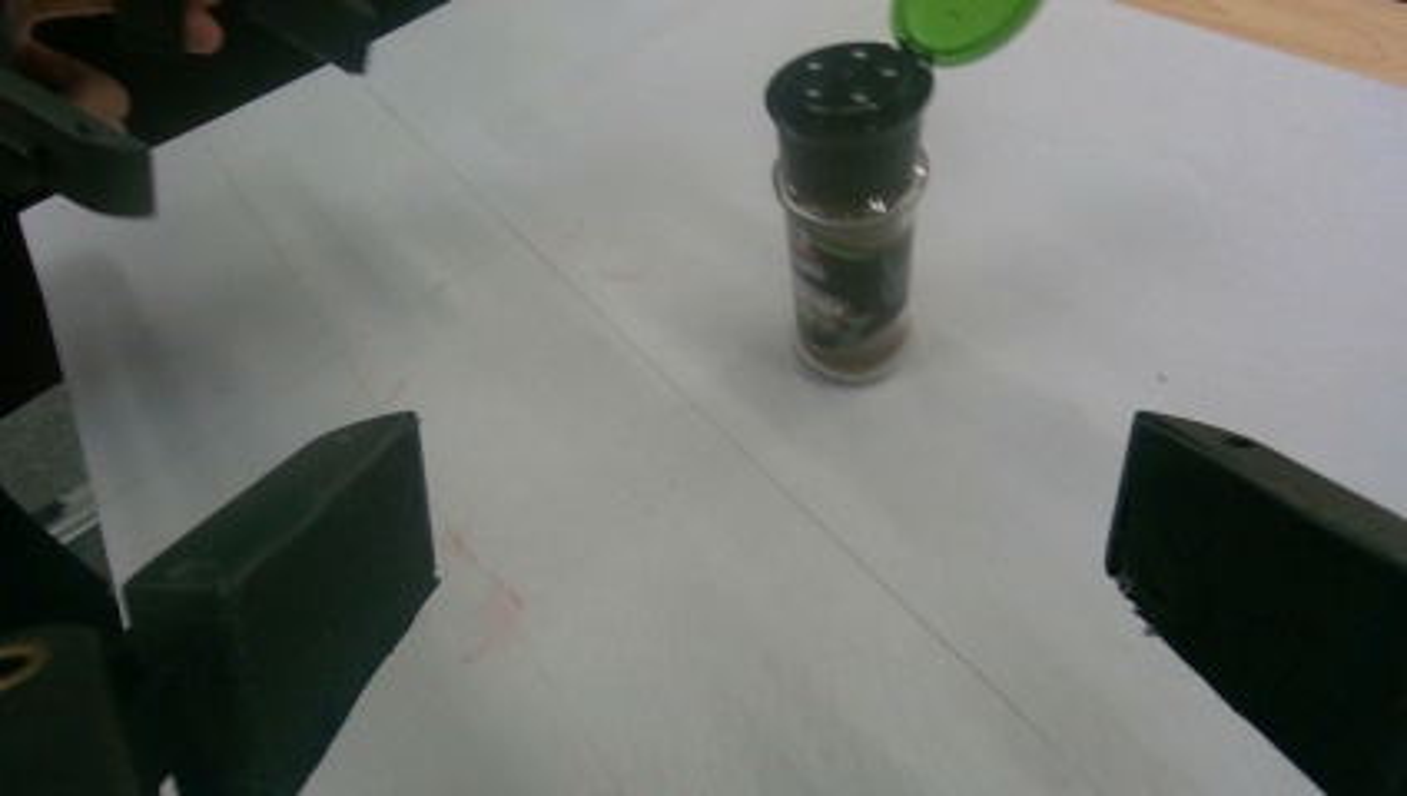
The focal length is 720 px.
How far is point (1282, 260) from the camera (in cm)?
25.2
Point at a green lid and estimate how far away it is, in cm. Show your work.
Location: (963, 38)
Edge pixels: (897, 33), (1013, 33)
Apparent size = 1013 - 897 = 116 px
Actual size ~ 2.8 cm
Depth = focal length * actual size / apparent size = 720 * 2.8 / 116 = 17.4 cm
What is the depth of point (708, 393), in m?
0.260
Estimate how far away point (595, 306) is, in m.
0.295
